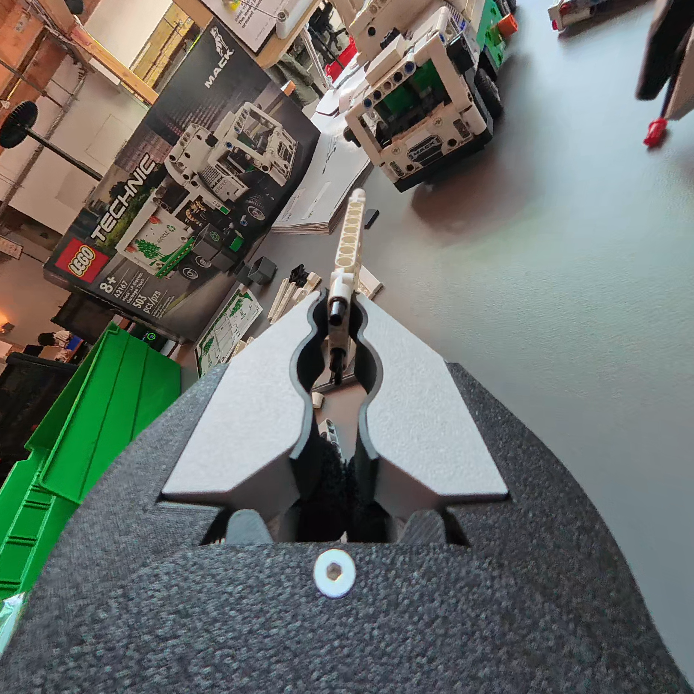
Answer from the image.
<question>Does the camera see the dark product box near [179, 189] at a greater distance than the long white beam near [350, 233]?</question>
<answer>Yep</answer>
<question>How far into the scene is the instruction booklet near [321, 189], counting from the camera?</question>
<answer>Depth: 40.1 cm.</answer>
<question>Along the viewing direction, how far away is point [5, 134]?</question>
<answer>Approximately 241.1 cm.</answer>
